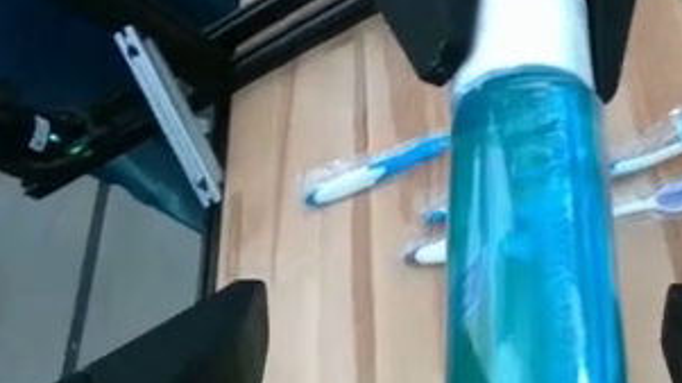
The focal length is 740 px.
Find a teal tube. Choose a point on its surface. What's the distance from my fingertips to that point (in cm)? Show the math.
Where the fingertips would meet: at (468, 312), depth ≈ 10.9 cm
Teal tube: at (529, 320), depth ≈ 8.6 cm
Forward = object depth − fingertip depth = 8.6 − 10.9 = -2.3 cm
Right of the fingertips ≈ 0.5 cm
Down from the fingertips ≈ -0.3 cm
Total distance = √(forward² + right² + down²) = √((-2.3)² + 0.5² + (-0.3)²) = 2.4 cm
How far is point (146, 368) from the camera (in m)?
0.07
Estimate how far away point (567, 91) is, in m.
0.10
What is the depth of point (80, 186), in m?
2.45
